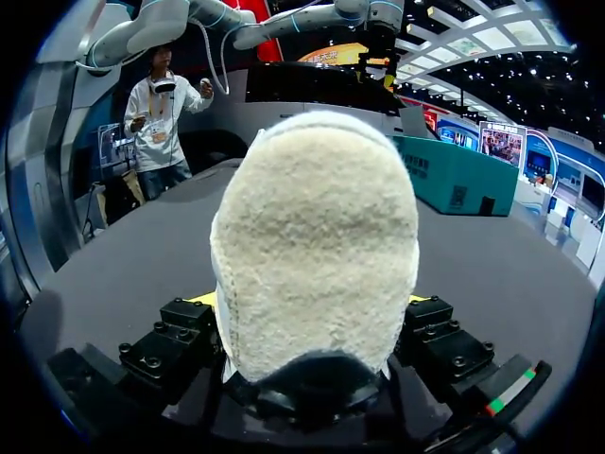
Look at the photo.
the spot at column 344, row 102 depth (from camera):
2.2 m.
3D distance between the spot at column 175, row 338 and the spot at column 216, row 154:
2.7 m.
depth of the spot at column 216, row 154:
2.3 m.
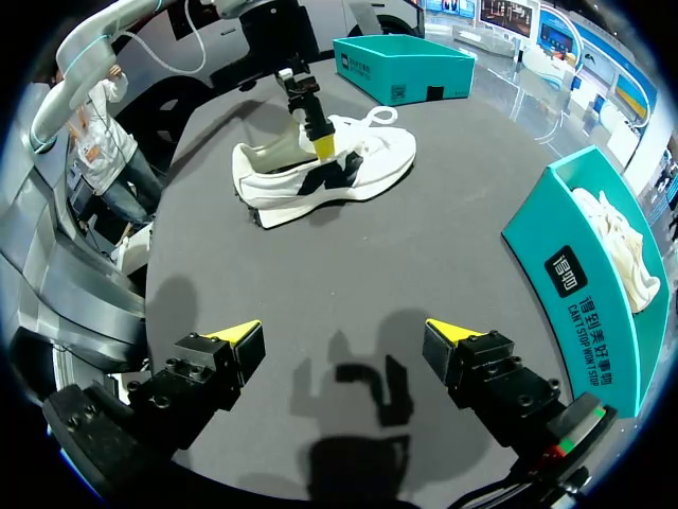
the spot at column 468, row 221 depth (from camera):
0.3 m.
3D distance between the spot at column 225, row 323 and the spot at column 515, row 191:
0.5 m.
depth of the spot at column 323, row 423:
0.2 m.
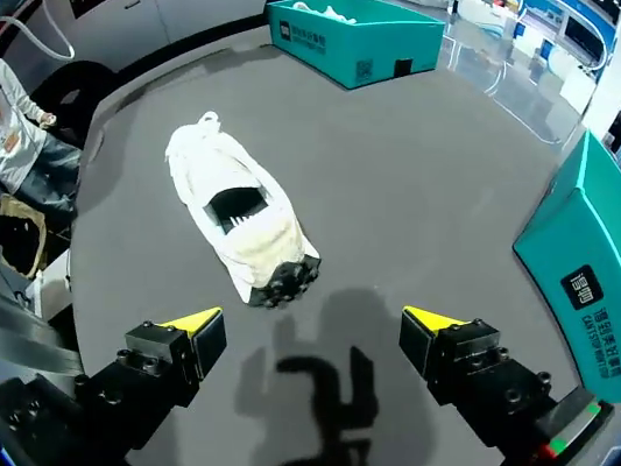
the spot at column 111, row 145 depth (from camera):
0.4 m.
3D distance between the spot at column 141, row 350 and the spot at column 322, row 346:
0.2 m.
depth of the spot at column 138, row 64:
1.5 m.
